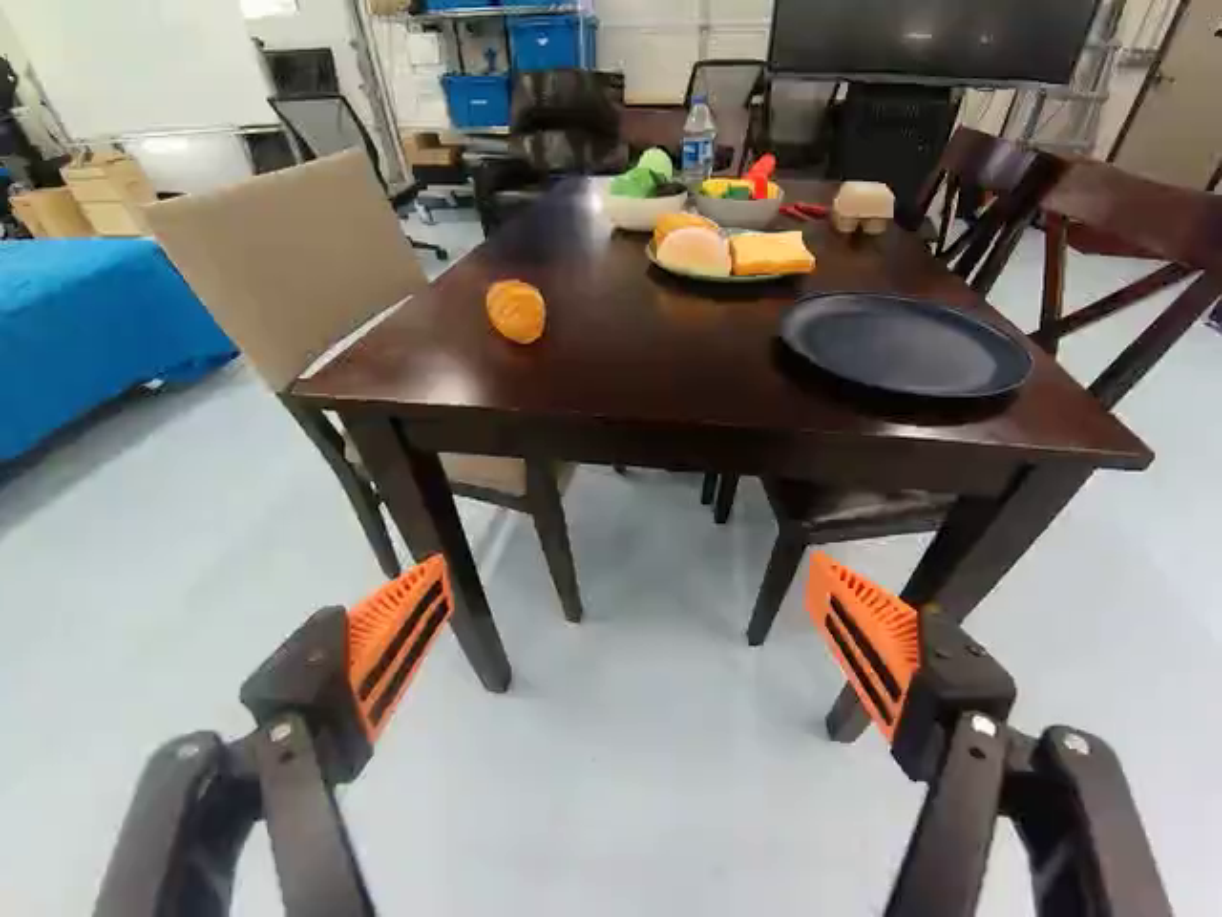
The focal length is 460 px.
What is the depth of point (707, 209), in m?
0.829
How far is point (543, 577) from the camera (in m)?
1.116
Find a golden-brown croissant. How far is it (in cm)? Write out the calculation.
Position in the image: (516, 312)
Edges: (485, 312), (545, 312)
Apparent size = 545 − 485 = 60 px
Actual size ≈ 6.8 cm
Depth = focal length × actual size ÷ apparent size = 460 × 6.8 ÷ 60 = 52.1 cm
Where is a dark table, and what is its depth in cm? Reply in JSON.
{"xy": [632, 381], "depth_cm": 45.8}
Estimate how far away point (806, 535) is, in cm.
73.2
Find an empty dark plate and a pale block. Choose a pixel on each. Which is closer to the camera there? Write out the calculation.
Empty dark plate: at (905, 346), depth ≈ 50.6 cm
Pale block: at (863, 207), depth ≈ 83.3 cm
Compare the depths: 50.6 < 83.3
Closer to the camera: empty dark plate
